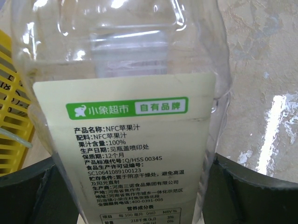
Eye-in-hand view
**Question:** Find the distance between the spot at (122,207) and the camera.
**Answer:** Around 7.9 cm.

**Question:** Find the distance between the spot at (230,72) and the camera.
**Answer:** Around 24.5 cm.

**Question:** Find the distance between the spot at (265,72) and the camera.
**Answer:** Around 23.1 cm.

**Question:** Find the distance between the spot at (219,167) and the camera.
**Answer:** Around 9.0 cm.

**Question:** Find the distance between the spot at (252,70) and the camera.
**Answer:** Around 23.6 cm.

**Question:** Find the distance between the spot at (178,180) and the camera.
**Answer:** Around 7.2 cm.

